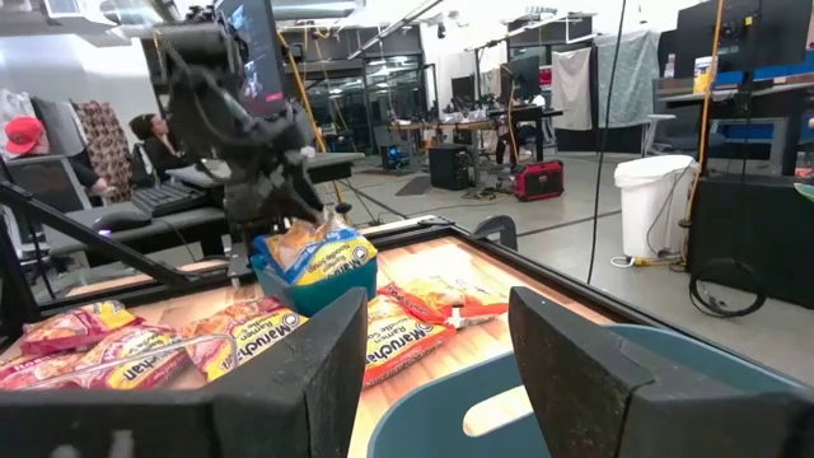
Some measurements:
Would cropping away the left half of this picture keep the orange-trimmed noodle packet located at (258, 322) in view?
no

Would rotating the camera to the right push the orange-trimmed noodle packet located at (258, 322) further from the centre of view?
yes

